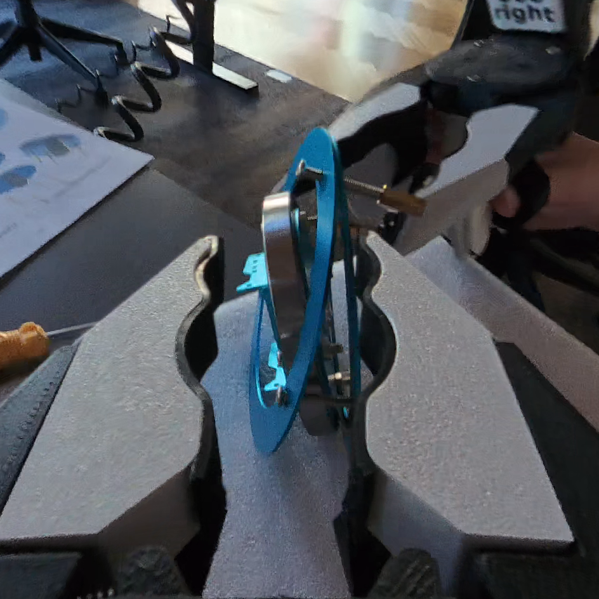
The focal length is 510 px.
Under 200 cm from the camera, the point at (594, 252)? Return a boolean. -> true
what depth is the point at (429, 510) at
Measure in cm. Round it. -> approx. 7 cm
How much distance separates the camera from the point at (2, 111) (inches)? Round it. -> approx. 14 in
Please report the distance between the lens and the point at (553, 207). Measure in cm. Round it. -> approx. 28 cm
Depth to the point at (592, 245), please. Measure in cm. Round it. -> approx. 95 cm
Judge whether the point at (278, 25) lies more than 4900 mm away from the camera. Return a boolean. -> false
